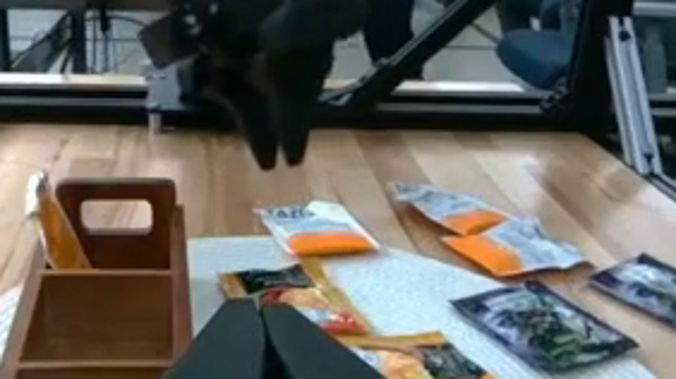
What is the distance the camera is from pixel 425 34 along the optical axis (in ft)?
2.483

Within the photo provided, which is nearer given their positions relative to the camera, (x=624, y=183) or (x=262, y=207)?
(x=262, y=207)

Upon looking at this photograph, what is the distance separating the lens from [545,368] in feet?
1.341

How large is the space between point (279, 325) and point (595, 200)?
1.884ft

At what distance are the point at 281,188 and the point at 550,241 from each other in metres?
0.196

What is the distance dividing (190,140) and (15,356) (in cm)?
42.2

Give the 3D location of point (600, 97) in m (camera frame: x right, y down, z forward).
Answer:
(0.237, -0.085, 0.774)

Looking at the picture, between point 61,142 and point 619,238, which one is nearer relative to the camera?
point 619,238

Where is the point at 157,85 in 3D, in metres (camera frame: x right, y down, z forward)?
(-0.176, -0.101, 0.734)

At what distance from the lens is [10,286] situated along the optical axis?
0.436m

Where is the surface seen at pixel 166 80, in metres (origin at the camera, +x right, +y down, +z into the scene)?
(-0.166, -0.105, 0.735)

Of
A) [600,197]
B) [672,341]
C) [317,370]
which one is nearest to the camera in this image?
[317,370]

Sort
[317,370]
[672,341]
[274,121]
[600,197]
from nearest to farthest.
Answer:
[317,370], [672,341], [274,121], [600,197]

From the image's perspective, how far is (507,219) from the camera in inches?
22.86

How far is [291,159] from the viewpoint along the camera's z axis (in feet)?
1.820

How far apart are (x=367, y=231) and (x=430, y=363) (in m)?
0.160

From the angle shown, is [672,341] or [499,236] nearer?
[672,341]

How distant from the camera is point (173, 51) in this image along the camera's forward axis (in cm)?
50.8

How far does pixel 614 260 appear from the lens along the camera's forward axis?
537 mm

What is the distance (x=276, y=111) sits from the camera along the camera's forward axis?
0.539 m

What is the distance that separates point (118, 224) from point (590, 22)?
483mm

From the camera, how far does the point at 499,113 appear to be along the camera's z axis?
2.544 feet

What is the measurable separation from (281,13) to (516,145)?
1.083 ft
